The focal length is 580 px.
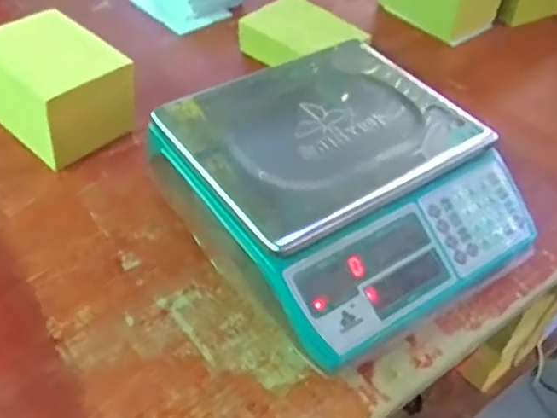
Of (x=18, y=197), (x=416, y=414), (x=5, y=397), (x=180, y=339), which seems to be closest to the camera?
(x=5, y=397)

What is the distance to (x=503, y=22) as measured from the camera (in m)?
0.968

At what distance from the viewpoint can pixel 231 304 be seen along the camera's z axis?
0.571m

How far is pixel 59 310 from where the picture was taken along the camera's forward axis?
1.793 feet

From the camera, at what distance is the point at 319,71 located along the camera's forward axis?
0.653 m

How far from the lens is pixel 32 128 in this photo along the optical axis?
657mm

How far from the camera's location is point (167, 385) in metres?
0.510

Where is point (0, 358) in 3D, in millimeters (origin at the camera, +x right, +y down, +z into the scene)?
(-251, 135, 509)

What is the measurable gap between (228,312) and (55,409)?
0.582 ft

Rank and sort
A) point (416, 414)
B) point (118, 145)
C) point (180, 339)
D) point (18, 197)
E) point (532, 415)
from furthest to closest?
point (532, 415)
point (416, 414)
point (118, 145)
point (18, 197)
point (180, 339)

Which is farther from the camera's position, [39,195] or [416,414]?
[416,414]

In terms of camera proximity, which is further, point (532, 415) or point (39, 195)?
point (532, 415)

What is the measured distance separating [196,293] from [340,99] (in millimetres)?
257

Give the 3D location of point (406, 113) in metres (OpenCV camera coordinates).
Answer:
(0.135, -0.102, 0.624)

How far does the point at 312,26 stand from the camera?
844 millimetres

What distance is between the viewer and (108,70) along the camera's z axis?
0.634m

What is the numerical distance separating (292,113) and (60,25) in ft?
0.953

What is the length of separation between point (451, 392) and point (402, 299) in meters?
0.642

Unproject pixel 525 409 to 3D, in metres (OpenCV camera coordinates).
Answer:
(0.608, 0.495, 1.474)

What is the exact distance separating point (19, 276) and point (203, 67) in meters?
0.459

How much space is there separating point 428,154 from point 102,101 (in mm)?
358

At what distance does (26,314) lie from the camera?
1.772ft
